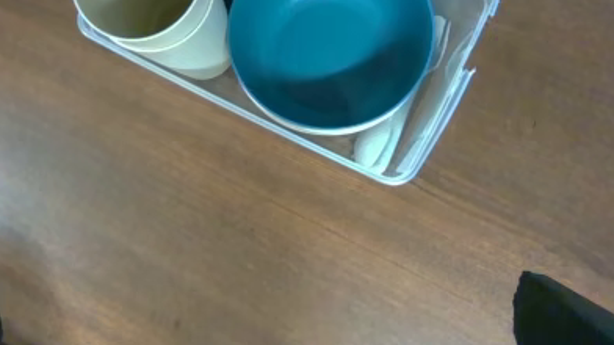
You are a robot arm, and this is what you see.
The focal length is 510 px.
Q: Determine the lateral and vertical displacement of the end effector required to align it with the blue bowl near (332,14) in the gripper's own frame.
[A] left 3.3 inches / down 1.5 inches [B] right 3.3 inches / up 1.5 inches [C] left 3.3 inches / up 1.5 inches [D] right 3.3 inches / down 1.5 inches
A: D
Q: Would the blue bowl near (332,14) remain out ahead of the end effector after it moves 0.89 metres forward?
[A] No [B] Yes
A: A
